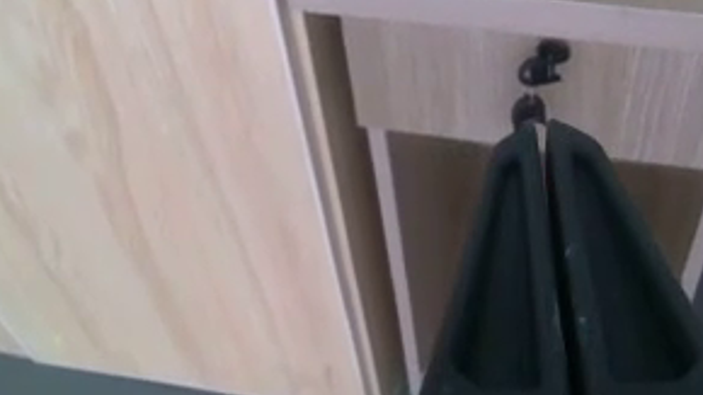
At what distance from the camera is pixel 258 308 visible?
2.694 feet

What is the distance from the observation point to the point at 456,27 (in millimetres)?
512

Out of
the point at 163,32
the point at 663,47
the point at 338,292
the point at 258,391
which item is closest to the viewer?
the point at 663,47

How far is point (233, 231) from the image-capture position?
73.0 cm

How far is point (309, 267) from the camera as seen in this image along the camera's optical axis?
745 mm

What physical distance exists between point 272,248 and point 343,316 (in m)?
0.113

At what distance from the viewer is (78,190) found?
0.743 metres

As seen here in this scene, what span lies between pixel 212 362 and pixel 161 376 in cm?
9.4

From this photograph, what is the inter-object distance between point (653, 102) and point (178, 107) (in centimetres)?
34.4

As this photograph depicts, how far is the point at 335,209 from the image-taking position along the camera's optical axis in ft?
2.252

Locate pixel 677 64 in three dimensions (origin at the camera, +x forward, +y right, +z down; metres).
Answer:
(0.488, 0.206, -0.083)

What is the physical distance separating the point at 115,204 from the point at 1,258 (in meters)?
0.196

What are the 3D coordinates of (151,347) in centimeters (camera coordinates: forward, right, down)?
(94.3, -21.7, 16.9)

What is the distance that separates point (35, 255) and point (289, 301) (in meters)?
0.257

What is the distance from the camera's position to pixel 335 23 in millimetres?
584

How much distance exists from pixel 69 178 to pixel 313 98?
0.257m

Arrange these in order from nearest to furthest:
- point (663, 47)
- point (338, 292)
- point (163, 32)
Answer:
1. point (663, 47)
2. point (163, 32)
3. point (338, 292)

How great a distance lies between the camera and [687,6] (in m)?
0.451

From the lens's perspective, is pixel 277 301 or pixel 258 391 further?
pixel 258 391

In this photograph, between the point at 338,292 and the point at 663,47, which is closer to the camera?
the point at 663,47

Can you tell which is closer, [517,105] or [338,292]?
[517,105]

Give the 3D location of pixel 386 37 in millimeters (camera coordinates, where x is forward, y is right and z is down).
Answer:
(534, 25, -104)

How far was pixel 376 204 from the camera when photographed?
74.7 centimetres
